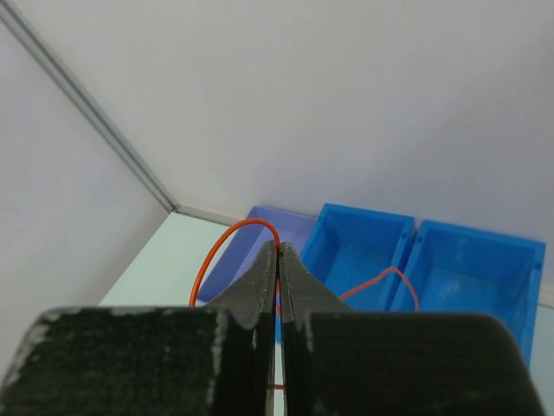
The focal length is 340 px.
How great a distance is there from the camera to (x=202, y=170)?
2.337 ft

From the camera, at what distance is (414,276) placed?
1.568 feet

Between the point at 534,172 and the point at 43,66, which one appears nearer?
the point at 534,172

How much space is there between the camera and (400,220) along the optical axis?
0.52 metres

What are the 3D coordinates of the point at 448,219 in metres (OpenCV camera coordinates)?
(0.243, 0.014, 0.487)

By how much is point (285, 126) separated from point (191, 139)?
0.752ft

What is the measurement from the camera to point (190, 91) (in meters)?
0.53

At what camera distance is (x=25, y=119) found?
63.3 cm

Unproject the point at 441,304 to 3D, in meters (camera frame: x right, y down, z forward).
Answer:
(0.251, 0.148, 0.527)

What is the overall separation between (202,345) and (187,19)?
481 millimetres

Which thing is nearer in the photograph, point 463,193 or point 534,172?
point 534,172

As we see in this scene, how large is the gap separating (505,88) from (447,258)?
11.49 inches

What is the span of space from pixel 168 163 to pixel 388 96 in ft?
1.77

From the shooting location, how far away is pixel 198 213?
873 millimetres

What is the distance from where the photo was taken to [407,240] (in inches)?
19.55

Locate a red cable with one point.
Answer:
(227, 232)

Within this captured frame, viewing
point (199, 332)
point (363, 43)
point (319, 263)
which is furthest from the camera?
point (319, 263)

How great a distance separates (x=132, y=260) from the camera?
0.88m
